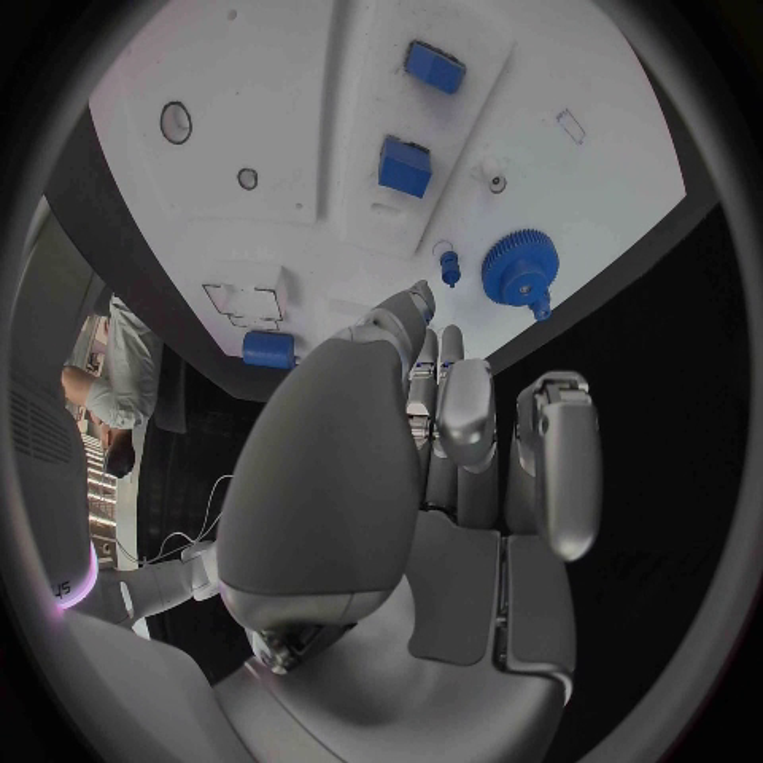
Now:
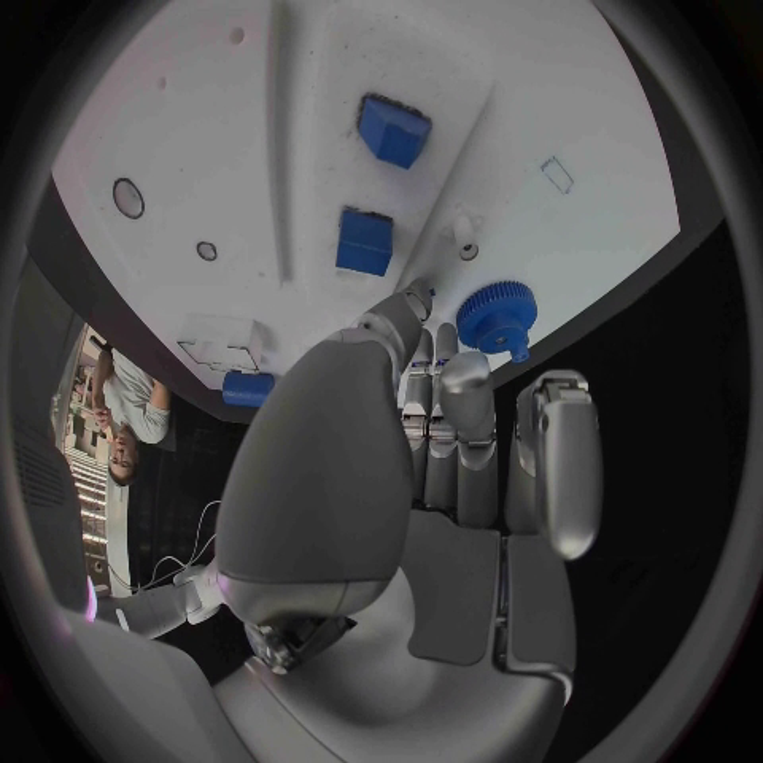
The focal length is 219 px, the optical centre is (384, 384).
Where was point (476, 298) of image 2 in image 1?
[501, 244]
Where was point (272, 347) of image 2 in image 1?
[297, 301]
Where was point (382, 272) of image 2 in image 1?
[421, 194]
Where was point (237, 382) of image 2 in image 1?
[257, 343]
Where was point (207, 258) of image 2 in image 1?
[246, 187]
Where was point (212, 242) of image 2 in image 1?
[254, 169]
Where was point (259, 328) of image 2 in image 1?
[286, 276]
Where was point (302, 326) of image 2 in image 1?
[331, 270]
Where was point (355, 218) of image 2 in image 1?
[396, 147]
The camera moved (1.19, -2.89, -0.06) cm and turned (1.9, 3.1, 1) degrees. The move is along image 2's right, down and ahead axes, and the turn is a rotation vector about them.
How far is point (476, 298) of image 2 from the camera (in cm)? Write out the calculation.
Same point in image 1: (501, 244)
Lens distortion: too large to triangulate
Estimated depth ≈ 13.6 cm
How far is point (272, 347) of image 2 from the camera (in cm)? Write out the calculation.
Same point in image 1: (297, 301)
Lens distortion: too large to triangulate
Estimated depth ≈ 18.3 cm
